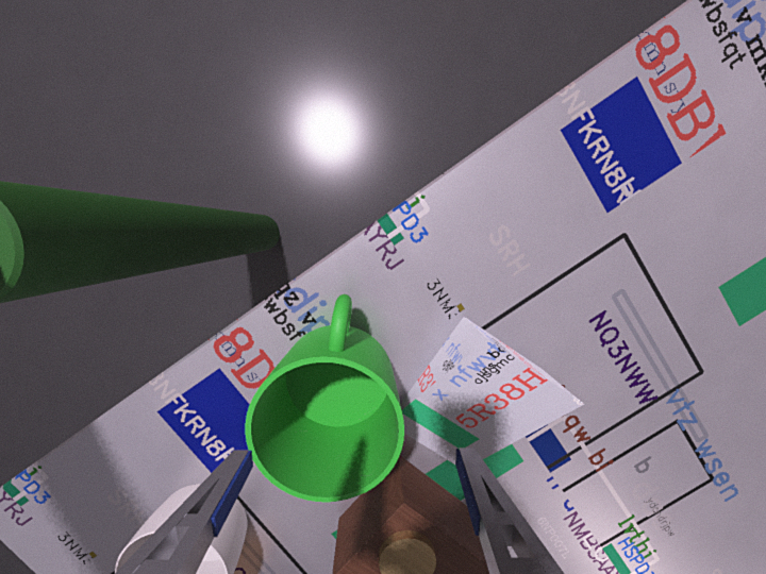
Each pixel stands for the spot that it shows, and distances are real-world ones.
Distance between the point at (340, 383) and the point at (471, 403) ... 9.9 cm
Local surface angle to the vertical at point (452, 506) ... 0 degrees
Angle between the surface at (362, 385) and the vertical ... 90 degrees
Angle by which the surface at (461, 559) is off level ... 0 degrees
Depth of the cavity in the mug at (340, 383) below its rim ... 7.2 cm
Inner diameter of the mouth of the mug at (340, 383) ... 8.5 cm
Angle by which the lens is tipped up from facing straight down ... 10 degrees
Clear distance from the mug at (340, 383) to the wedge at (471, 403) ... 1.0 cm
